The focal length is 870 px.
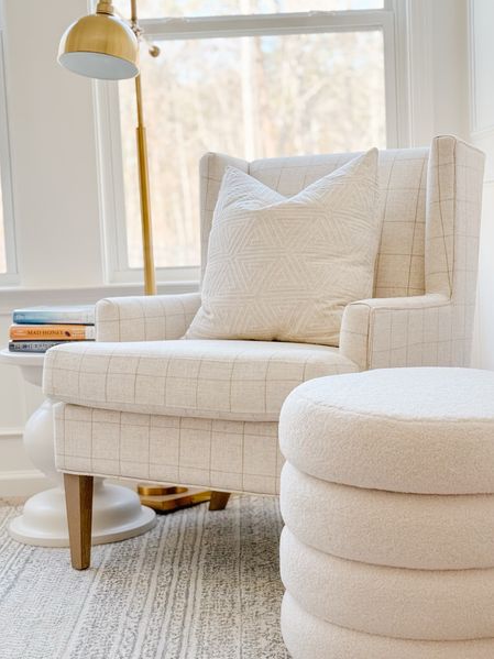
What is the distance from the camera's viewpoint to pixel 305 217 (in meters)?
2.13

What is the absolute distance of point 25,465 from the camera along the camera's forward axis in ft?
9.57

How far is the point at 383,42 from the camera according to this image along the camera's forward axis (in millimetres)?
2941

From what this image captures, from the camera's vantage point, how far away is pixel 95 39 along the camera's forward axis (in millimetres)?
2281

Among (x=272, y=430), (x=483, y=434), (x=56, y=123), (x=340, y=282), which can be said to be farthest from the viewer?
(x=56, y=123)

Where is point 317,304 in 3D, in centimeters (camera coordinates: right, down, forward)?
(17, -6, 206)

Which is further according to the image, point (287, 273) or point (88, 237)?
point (88, 237)

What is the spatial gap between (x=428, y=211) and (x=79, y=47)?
1.00 metres

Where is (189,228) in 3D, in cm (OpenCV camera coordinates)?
(-20, -35, 305)

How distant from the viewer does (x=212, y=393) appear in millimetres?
1776

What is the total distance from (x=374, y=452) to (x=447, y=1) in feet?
6.86

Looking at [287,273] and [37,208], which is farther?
[37,208]

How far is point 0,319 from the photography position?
2.88 metres

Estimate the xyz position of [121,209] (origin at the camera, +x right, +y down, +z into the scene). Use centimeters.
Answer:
(-43, -41, 301)

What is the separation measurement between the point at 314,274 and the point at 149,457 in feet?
1.92

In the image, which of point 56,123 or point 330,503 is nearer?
point 330,503

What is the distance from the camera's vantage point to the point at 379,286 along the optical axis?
2277 mm

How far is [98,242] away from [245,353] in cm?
124

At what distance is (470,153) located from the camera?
7.13 ft

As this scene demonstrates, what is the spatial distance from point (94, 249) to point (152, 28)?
788 millimetres

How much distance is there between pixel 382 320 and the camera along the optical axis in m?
1.78

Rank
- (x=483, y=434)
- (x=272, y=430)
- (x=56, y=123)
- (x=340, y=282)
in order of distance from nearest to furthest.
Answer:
1. (x=483, y=434)
2. (x=272, y=430)
3. (x=340, y=282)
4. (x=56, y=123)

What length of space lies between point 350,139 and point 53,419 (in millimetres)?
1486
